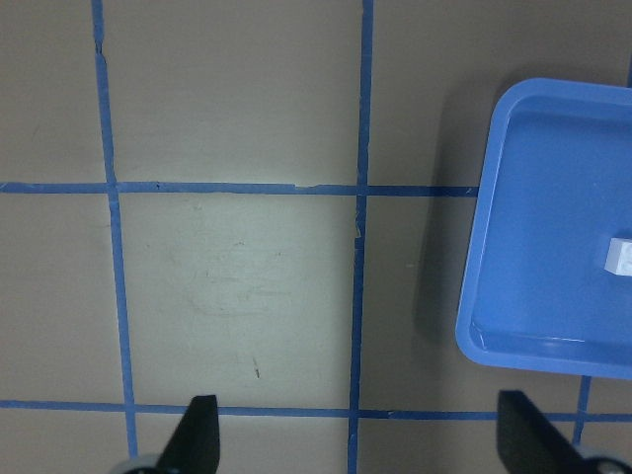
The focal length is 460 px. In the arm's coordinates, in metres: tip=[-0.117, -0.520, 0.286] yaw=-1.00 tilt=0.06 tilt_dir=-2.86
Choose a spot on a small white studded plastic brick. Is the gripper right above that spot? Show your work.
Small white studded plastic brick: at (615, 267)
Spot straight below the gripper: (338, 246)
Error right in the image ≈ 0.265 m
Error up in the image ≈ -0.024 m
Image right, in the arm's axes = (cos(yaw), sin(yaw)) = (cos(-1.00), sin(-1.00)) = (0.540, -0.841)
Image up, in the arm's axes = (-sin(yaw), cos(yaw)) = (0.841, 0.540)
Move = error right · image right + error up · image up = 0.265 · (0.540, -0.841) + (-0.024) · (0.841, 0.540) = (0.123, -0.236) m
Goal = tip + move = (-0.117, -0.520) + (0.123, -0.236) = (0.006, -0.756) m
Distance to move = √(0.123² + (-0.236)²) = 0.266 m
Lined up (within 0.02 m)? 0.266 ≥ 0.02, so no
